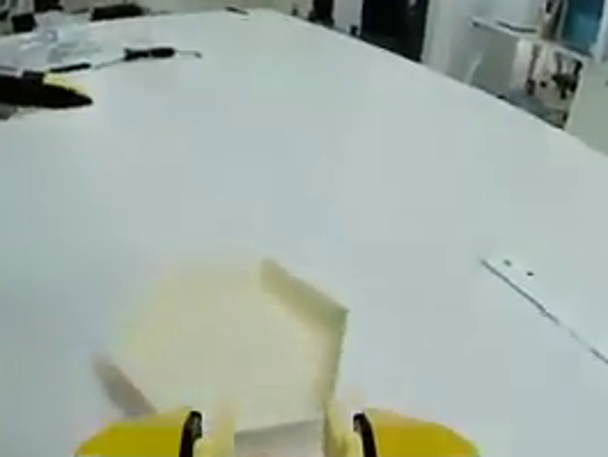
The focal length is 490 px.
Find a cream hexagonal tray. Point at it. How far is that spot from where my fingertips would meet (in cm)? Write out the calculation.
Where the fingertips would meet: at (322, 402), depth ≈ 12.8 cm
Cream hexagonal tray: at (246, 338), depth ≈ 44.4 cm
Ahead = object depth - fingertip depth = 44.4 - 12.8 = 31.6 cm
Right of the fingertips ≈ -4.4 cm
Down from the fingertips ≈ 7.1 cm
Distance = sqrt(ahead^2 + right^2 + down^2) = sqrt(31.6^2 + (-4.4)^2 + 7.1^2) = 32.7 cm
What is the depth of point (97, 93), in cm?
99.6
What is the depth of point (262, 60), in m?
1.273
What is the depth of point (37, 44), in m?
1.236
